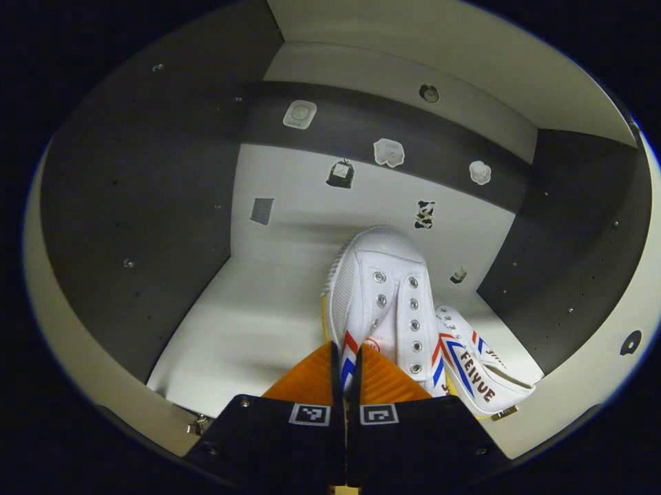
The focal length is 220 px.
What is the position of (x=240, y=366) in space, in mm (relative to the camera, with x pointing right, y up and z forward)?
(-89, -128, 170)

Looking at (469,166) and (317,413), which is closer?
(317,413)

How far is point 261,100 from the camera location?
0.22m

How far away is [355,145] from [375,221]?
5.12 inches

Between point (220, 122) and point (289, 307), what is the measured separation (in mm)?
263

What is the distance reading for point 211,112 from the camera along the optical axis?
0.495 feet

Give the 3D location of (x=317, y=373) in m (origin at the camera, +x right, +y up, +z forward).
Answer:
(-0.008, -0.075, 0.097)

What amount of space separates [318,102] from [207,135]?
14.8 cm

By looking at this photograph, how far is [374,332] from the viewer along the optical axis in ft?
0.48

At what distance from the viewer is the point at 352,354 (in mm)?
123

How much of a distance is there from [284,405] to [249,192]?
0.976 feet

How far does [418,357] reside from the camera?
132 mm

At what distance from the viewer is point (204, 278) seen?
25.1cm

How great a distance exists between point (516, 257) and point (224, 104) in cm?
51.0

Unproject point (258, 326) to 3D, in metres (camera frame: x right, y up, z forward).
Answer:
(-0.083, -0.101, 0.227)

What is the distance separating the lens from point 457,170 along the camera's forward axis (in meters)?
0.27

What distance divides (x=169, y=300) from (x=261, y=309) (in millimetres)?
115

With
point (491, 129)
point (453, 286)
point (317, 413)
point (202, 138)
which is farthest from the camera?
point (453, 286)

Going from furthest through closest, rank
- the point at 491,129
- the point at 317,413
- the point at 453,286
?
the point at 453,286 > the point at 491,129 > the point at 317,413

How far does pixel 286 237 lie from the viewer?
0.34 meters

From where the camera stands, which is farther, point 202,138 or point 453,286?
point 453,286

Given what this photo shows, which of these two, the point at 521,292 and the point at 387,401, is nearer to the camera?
the point at 387,401

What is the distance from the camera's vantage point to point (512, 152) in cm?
24.1
